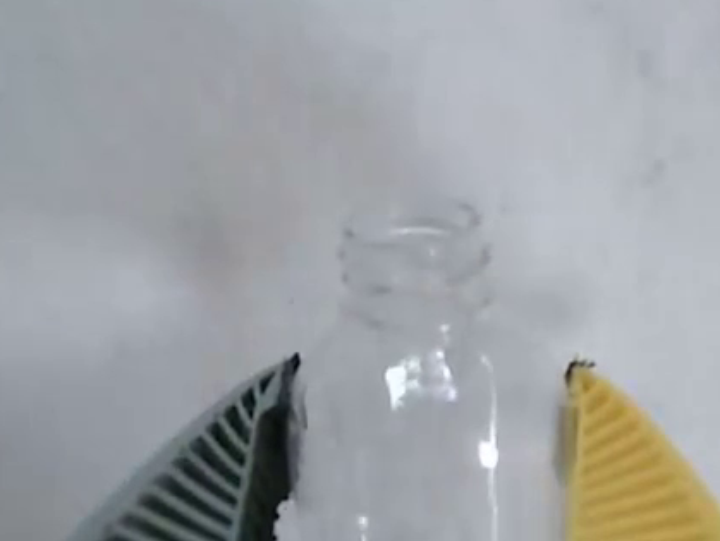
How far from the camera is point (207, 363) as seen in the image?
153mm

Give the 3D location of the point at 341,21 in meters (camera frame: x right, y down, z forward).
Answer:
(-0.003, -0.043, 0.134)

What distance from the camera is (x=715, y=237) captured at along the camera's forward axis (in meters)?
0.142

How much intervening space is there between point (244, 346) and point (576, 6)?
87mm

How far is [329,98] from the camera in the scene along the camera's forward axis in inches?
5.41

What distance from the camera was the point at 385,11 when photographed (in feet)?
0.436

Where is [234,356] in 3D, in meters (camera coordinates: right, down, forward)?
(-0.024, 0.017, 0.152)

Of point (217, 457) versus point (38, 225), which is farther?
point (38, 225)

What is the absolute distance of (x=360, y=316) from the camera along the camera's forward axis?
130 millimetres

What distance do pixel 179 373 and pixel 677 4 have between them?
0.113 meters

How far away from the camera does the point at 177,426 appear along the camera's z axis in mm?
158

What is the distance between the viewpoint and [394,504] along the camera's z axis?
0.124 m

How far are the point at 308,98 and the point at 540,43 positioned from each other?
41 millimetres

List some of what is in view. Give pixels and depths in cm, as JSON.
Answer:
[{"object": "uncapped bottle", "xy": [414, 492], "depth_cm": 12.3}]

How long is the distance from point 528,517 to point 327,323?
0.052 m

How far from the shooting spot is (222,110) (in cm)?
13.9
